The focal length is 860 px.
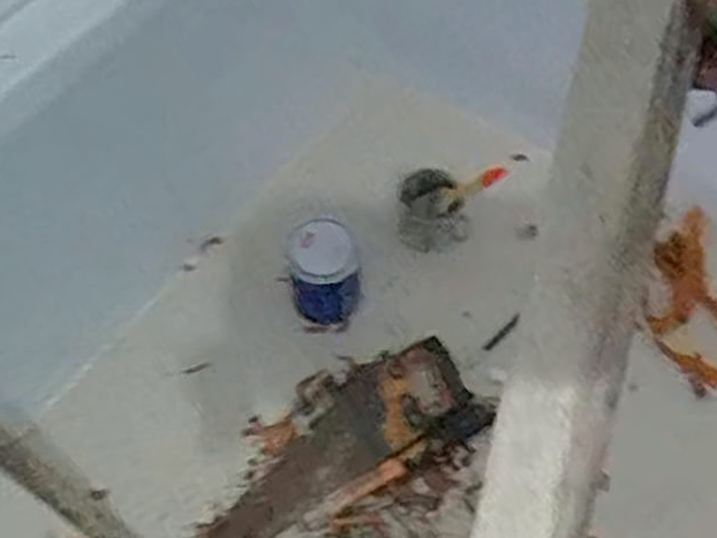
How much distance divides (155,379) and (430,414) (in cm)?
39.6

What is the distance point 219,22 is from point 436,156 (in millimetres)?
380

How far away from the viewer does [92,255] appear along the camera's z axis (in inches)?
48.06

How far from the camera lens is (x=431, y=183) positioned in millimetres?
1313

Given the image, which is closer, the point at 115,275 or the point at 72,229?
the point at 72,229

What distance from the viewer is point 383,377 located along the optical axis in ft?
4.011

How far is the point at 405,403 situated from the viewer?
1.199 m

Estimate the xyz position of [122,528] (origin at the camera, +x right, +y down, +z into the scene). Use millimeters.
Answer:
(-305, 335, 1096)

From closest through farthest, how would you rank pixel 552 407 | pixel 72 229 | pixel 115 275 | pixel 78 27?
pixel 552 407
pixel 78 27
pixel 72 229
pixel 115 275

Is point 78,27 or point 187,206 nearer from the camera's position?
point 78,27

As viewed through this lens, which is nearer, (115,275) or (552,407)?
(552,407)

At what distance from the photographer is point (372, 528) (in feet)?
3.662

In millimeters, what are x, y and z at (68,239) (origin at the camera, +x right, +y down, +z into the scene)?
(-392, -41, 1145)

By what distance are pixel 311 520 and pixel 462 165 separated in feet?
1.863

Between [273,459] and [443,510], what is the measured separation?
23.6 cm

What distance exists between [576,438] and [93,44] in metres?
0.722

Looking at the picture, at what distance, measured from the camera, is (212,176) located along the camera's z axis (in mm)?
1321

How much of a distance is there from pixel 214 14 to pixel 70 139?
320mm

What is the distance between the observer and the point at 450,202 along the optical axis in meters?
1.309

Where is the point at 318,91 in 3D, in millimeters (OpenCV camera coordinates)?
(-66, -291, 1408)

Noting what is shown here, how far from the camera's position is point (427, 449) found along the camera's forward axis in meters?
1.170

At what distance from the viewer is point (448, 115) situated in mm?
1312

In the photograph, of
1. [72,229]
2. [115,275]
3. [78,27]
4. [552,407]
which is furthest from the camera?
[115,275]
